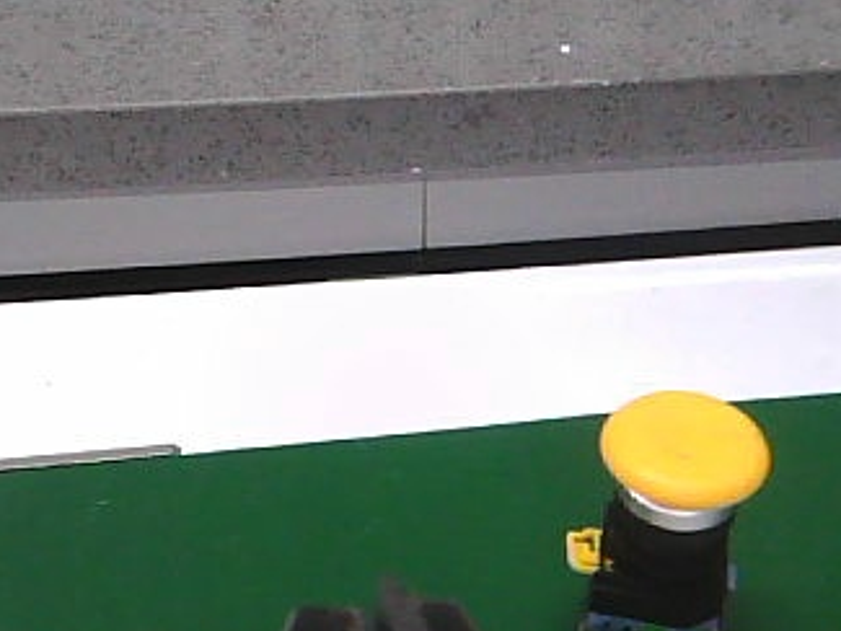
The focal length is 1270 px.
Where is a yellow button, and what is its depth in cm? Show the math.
Position in the image: (684, 451)
Endpoints: (601, 451), (769, 451)
Apparent span = 769 - 601 = 168 px
Physical span ~ 4.0 cm
Depth = focal length * physical span / apparent span = 1270 * 4.0 / 168 = 30.2 cm
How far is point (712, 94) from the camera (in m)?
0.543
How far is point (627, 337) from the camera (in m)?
0.557
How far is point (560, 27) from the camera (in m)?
0.577
